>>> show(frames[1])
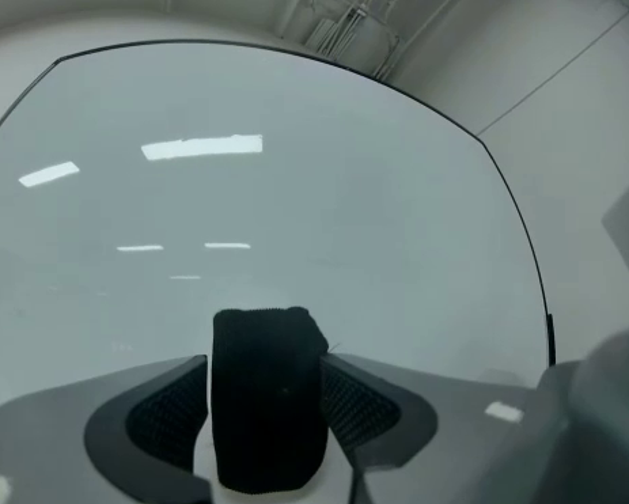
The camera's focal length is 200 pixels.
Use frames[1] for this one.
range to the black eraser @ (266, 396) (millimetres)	88
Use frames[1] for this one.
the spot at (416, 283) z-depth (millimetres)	214
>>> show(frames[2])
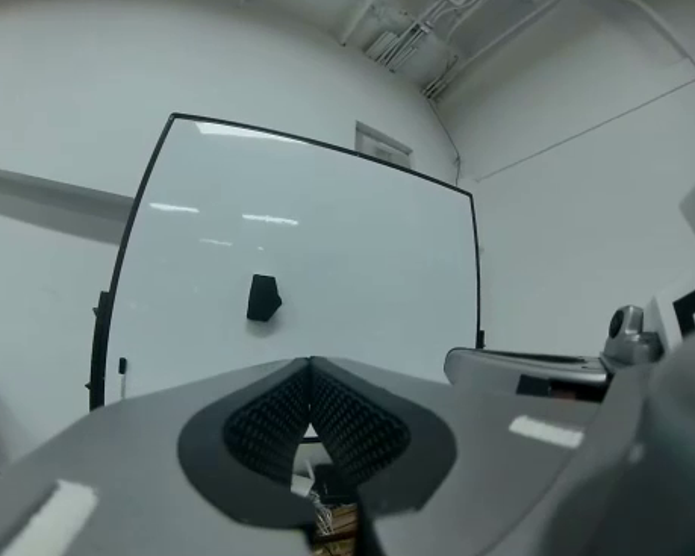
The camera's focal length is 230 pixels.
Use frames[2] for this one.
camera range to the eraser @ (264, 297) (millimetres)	525
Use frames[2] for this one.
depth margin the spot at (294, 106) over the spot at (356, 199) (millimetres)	251
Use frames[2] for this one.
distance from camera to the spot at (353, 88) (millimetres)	1213
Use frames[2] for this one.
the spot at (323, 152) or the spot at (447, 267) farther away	spot at (447, 267)
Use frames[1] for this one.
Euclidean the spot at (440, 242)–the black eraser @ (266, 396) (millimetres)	267
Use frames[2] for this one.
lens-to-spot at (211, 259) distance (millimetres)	513
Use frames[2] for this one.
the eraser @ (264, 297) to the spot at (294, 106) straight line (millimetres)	1023
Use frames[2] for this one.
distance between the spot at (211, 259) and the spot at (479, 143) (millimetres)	2012
